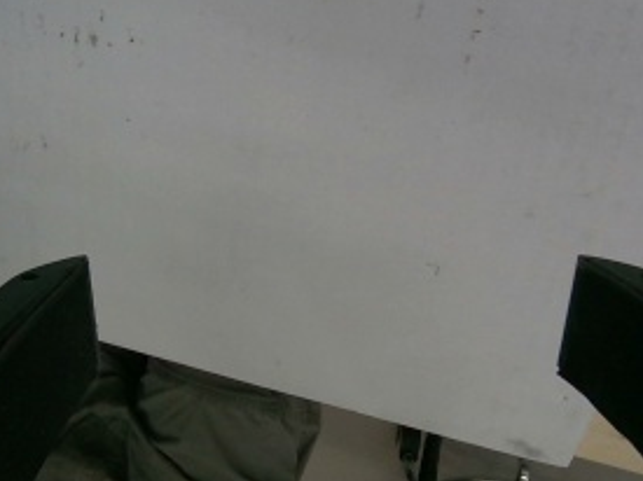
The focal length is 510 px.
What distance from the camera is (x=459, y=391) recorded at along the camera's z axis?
293 mm

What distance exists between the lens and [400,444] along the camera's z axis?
106.9 cm

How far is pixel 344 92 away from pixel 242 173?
69mm

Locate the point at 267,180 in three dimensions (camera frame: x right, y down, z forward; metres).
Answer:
(-0.030, -0.032, 0.275)

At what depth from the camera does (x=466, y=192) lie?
26.2cm

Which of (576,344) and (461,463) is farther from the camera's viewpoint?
(461,463)

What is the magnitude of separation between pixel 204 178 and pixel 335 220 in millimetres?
76

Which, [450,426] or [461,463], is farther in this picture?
[461,463]

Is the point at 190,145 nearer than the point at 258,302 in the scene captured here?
Yes

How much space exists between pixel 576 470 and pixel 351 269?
3.198 feet

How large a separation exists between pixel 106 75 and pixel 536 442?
1.037 ft

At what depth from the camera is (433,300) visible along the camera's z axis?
0.280m

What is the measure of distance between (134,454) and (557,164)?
0.425 m

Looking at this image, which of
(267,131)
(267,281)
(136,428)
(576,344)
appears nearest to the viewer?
(576,344)

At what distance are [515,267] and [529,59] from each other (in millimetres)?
101

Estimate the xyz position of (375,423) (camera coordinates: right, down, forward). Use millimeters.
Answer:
(111, 386, 1076)

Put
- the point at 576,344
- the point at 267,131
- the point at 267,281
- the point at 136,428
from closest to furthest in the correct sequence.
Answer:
the point at 576,344, the point at 267,131, the point at 267,281, the point at 136,428

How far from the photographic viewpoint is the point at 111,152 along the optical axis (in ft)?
0.928

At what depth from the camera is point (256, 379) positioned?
0.311 meters

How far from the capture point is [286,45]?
0.833ft

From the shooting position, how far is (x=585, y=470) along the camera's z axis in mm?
1016

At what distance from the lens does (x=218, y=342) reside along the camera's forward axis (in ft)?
1.008

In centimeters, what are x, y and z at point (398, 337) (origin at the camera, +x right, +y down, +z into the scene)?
(4.3, 5.4, 28.9)
